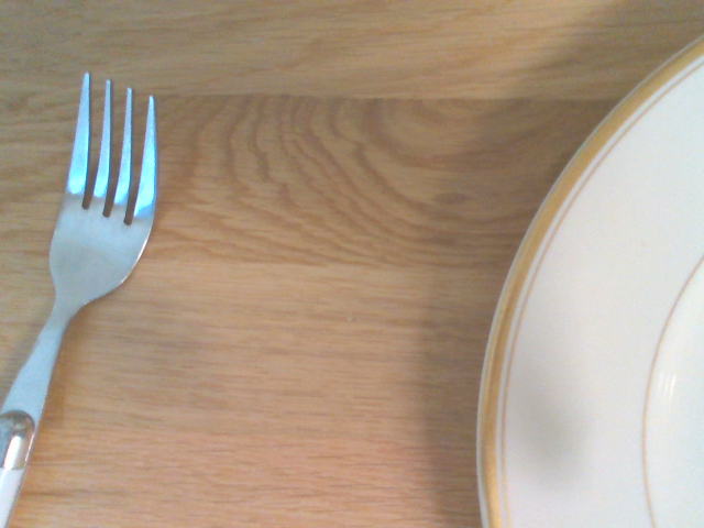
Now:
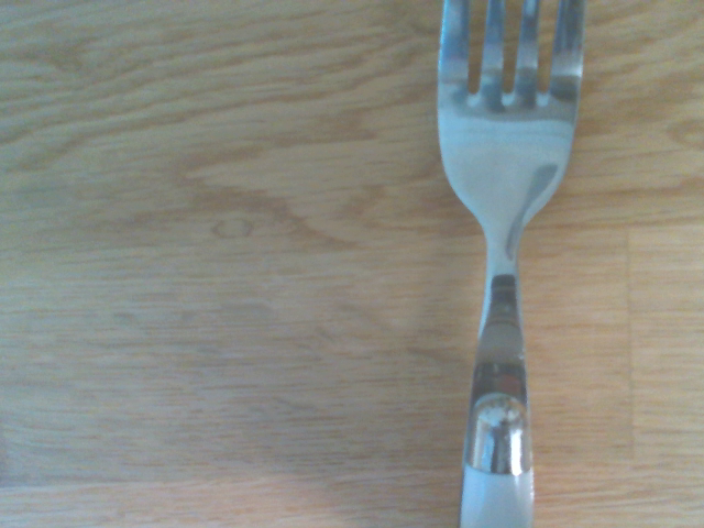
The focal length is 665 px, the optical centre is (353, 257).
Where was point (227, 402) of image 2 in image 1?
out of view
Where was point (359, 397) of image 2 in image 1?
out of view
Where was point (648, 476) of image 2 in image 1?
[72, 443]
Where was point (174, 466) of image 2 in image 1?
out of view
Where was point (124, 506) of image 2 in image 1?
out of view
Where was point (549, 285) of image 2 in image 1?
[16, 293]
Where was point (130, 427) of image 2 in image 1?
out of view
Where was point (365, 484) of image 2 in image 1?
out of view
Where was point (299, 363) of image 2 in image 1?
out of view
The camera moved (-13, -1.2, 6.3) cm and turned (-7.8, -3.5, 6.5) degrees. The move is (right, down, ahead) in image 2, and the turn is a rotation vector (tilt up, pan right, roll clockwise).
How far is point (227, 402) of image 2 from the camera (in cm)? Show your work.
In image 1: out of view, so can't triangulate
Depth by eye ≈ 15.5 cm
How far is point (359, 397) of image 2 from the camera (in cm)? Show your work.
In image 1: out of view, so can't triangulate
Depth by eye ≈ 15.1 cm
